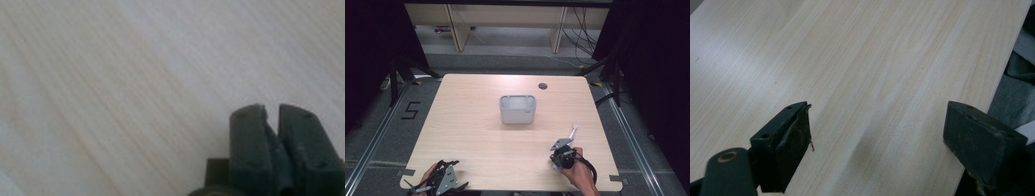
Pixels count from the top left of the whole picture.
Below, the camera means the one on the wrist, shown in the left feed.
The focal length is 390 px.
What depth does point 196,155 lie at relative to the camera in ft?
0.401

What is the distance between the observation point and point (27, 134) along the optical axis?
128mm

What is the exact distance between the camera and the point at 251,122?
90 millimetres

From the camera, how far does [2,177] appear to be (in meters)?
0.126

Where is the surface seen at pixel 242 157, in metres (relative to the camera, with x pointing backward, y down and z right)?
(-0.076, 0.012, 0.014)

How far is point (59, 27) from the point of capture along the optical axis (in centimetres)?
13.5

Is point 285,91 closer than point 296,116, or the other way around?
point 296,116

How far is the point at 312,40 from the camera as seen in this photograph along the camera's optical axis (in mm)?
128

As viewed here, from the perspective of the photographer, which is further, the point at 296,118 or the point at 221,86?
the point at 221,86

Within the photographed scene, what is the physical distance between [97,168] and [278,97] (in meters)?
0.062

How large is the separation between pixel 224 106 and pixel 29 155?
6.2cm

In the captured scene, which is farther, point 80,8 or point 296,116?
point 80,8

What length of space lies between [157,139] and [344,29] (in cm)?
7.4

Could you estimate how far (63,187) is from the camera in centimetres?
12.3

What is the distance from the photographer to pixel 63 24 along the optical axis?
0.445 feet

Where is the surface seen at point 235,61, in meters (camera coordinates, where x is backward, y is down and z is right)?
(-0.128, -0.012, 0.021)

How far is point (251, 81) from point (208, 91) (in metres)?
0.015

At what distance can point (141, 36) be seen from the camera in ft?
0.435

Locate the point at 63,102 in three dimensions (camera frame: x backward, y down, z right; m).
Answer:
(-0.129, 0.002, -0.034)

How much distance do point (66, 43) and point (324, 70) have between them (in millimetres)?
86

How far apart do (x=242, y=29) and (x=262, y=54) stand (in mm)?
11
